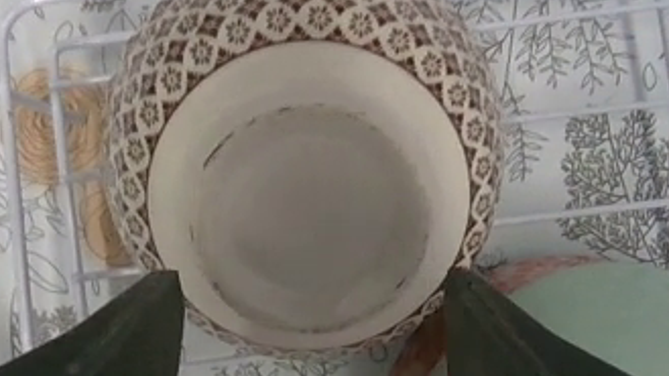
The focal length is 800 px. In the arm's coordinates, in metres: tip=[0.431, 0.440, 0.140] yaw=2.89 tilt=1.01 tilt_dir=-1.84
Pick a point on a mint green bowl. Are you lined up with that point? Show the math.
Mint green bowl: pixel (663, 336)
Where the gripper would land, going straight down: (309, 289)
Gap right in the image ~ 0.086 m
Gap up in the image ~ -0.011 m
Image right, in the arm's axes = (cos(yaw), sin(yaw)) = (cos(2.89), sin(2.89)) = (-0.969, 0.249)
Image up, in the arm's axes = (-sin(yaw), cos(yaw)) = (-0.249, -0.969)
Move = gap right * image right + gap up * image up = 0.086 * (-0.969, 0.249) + (-0.011) * (-0.249, -0.969) = (-0.081, 0.032) m
New position = tip + move = (0.431, 0.440) + (-0.081, 0.032) = (0.350, 0.472) m
Distance to move = sqrt((-0.081)**2 + 0.032**2) = 0.087 m
Lined up (within 0.02 m)? 0.087 >= 0.02, so no
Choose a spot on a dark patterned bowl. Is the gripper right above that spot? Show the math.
Dark patterned bowl: pixel (308, 35)
Where the gripper would land, going straight down: (309, 289)
Gap right in the image ~ -0.001 m
Gap up in the image ~ 0.056 m
Image right, in the arm's axes = (cos(yaw), sin(yaw)) = (cos(2.89), sin(2.89)) = (-0.969, 0.249)
Image up, in the arm's axes = (-sin(yaw), cos(yaw)) = (-0.249, -0.969)
Move = gap right * image right + gap up * image up = -0.001 * (-0.969, 0.249) + 0.056 * (-0.249, -0.969) = (-0.013, -0.055) m
New position = tip + move = (0.431, 0.440) + (-0.013, -0.055) = (0.418, 0.385) m
Distance to move = sqrt((-0.013)**2 + (-0.055)**2) = 0.057 m
Lined up (within 0.02 m)? 0.057 >= 0.02, so no
